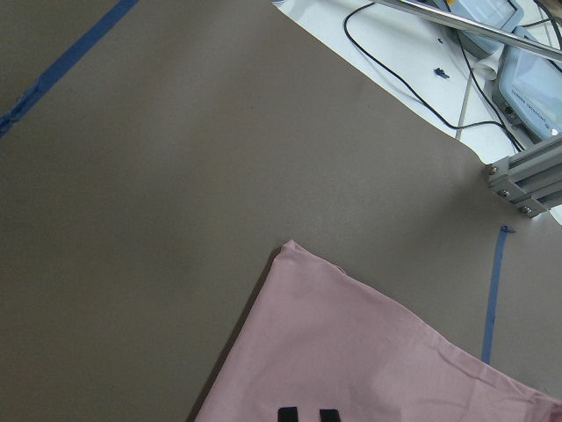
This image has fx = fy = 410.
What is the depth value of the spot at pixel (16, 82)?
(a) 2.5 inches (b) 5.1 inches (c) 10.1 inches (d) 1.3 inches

(c) 10.1 inches

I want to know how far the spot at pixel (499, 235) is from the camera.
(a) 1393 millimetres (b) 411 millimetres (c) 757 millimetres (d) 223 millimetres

(b) 411 millimetres

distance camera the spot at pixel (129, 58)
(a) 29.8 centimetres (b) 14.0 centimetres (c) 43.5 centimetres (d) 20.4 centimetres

(a) 29.8 centimetres

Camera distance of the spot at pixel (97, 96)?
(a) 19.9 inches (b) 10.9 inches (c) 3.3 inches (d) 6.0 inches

(b) 10.9 inches

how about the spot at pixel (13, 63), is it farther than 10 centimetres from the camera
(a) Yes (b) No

(a) Yes

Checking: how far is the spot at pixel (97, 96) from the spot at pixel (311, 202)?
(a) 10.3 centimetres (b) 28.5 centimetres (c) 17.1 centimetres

(c) 17.1 centimetres

